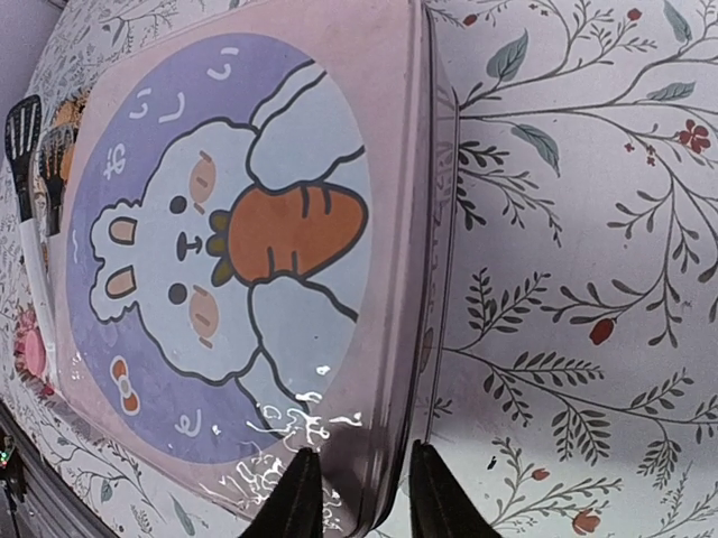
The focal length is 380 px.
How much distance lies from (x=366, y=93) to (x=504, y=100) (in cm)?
8.1

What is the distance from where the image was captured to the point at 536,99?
0.140 m

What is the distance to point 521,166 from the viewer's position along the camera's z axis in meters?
0.140

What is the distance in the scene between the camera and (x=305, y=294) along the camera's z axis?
10.0cm

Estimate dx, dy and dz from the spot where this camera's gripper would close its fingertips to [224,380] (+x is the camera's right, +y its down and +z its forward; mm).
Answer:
(-43, -17, 17)

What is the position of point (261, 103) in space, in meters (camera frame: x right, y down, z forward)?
(-0.031, -0.052, 0.111)

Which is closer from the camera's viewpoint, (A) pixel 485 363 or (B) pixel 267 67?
(B) pixel 267 67

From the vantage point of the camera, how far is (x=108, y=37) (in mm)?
304

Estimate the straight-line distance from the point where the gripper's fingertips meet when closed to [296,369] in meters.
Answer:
0.031

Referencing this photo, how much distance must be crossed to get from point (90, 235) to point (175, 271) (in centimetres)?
6.6

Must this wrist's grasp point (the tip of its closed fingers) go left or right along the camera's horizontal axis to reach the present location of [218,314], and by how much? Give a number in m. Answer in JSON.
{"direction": "left", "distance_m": 0.046}

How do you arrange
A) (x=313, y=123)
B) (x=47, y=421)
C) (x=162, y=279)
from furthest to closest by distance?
(x=47, y=421) > (x=162, y=279) > (x=313, y=123)

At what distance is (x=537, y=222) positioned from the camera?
136 mm

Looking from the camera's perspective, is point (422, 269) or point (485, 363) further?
point (485, 363)

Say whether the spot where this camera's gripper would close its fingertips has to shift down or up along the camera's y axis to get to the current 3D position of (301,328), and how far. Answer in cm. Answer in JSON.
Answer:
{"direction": "up", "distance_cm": 3.6}

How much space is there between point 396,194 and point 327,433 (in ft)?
0.210

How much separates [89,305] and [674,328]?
0.243m

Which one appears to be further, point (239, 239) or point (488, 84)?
point (488, 84)

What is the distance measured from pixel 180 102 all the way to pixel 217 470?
135 mm

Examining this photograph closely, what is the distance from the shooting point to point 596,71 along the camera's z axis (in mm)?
130

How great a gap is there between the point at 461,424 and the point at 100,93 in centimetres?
23.1

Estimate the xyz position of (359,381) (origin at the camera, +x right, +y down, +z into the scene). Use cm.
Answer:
(0.0, 2.8, 9.1)

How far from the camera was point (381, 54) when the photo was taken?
0.310 feet

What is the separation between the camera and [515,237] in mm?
139

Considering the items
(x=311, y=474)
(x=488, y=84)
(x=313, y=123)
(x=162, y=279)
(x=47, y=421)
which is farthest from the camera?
(x=47, y=421)

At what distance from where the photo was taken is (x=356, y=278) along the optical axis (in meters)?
0.093

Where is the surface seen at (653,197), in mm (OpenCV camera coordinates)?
(115, -27, 118)
